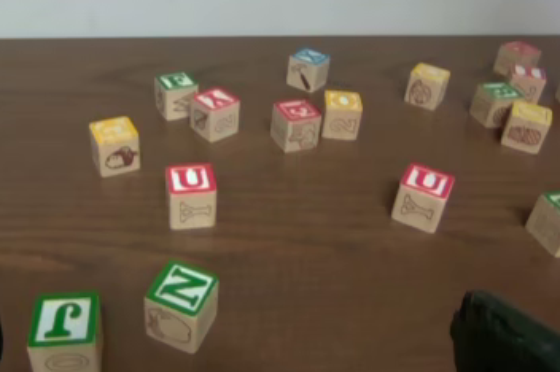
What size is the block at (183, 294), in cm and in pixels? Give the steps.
Real span ≈ 4.1 cm
Endpoints: (168, 344), (193, 267)
Span in pixels = √((193 - 168)² + (344 - 267)²) = 81 px
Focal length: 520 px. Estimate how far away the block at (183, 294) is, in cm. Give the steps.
Depth = focal length · real span / span in pixels = 520 · 4.1 / 81 = 26.3 cm
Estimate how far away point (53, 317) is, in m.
0.244
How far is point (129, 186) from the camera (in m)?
0.375
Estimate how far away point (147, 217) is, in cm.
34.8
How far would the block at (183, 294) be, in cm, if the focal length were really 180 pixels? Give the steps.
Depth = focal length · real span / span in pixels = 180 · 4.1 / 81 = 9.1 cm
